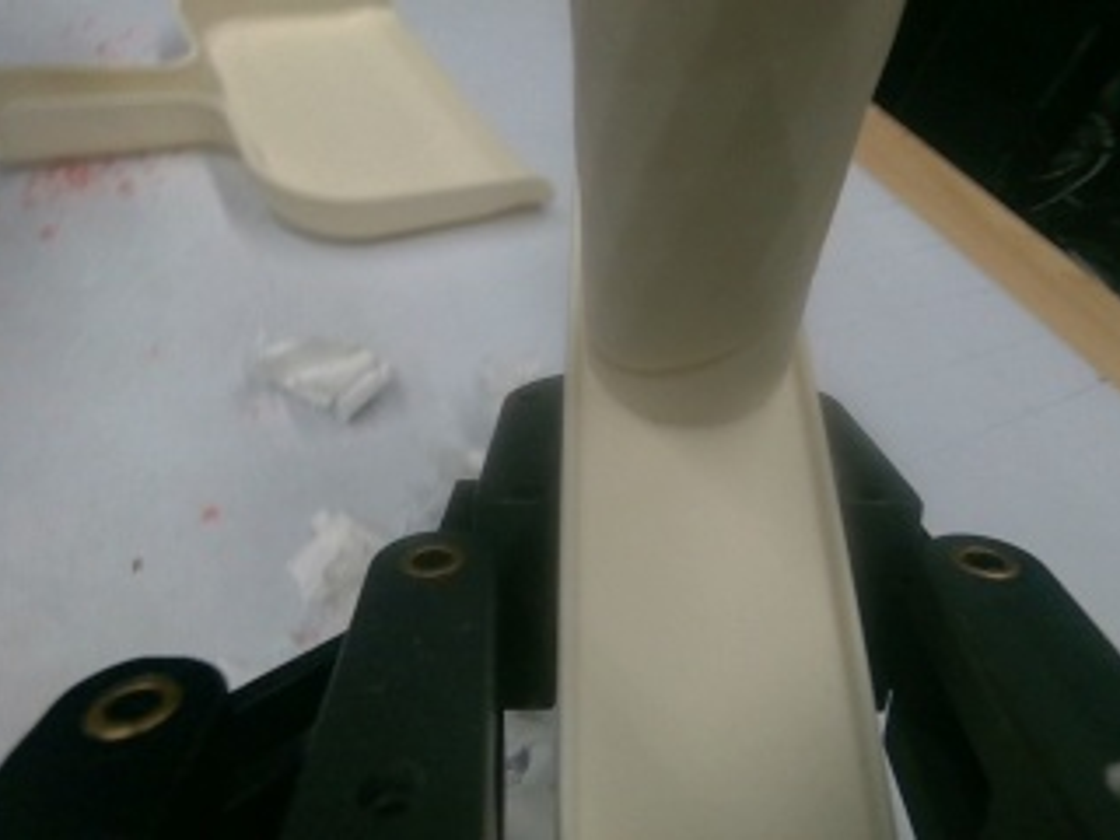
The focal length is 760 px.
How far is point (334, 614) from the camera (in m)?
0.18
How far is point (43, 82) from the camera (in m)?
0.26
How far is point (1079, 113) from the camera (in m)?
1.48
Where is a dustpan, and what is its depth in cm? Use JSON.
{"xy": [309, 89], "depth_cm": 32.0}
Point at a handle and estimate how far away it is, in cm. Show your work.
Location: (26, 113)
Edges: (79, 73), (81, 157)
Size in pixels = sqrt((81 - 79)^2 + (157 - 73)^2) = 84 px
Actual size: about 2.9 cm
Distance = focal length * actual size / size in pixels = 760 * 2.9 / 84 = 26.2 cm
